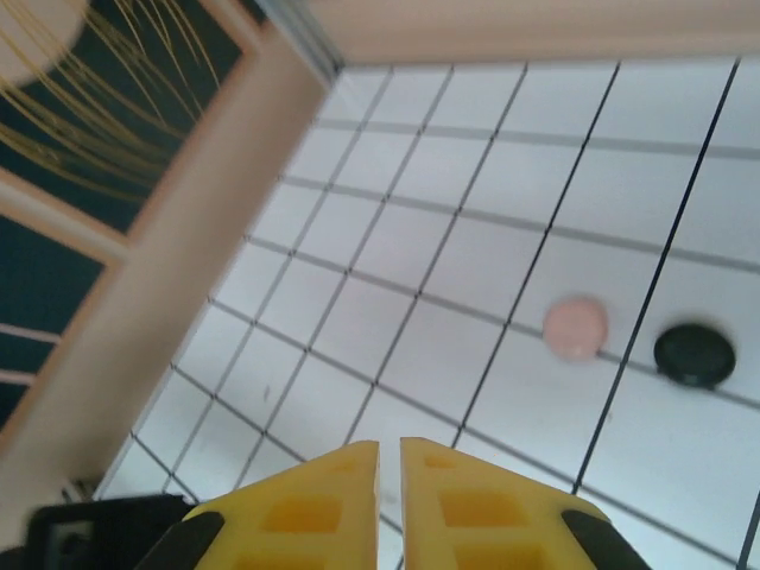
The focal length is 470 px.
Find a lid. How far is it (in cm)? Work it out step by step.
Pixel: (695, 355)
Edges: (686, 385), (703, 325)
Apparent span = √((703 - 686)² + (385 - 325)²) = 62 px
Physical span ≈ 4.4 cm
Distance from the camera = focal length · physical span / apparent span = 470 · 4.4 / 62 = 33.4 cm
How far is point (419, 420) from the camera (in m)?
0.427
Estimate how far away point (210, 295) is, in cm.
65.3
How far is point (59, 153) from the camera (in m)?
0.533
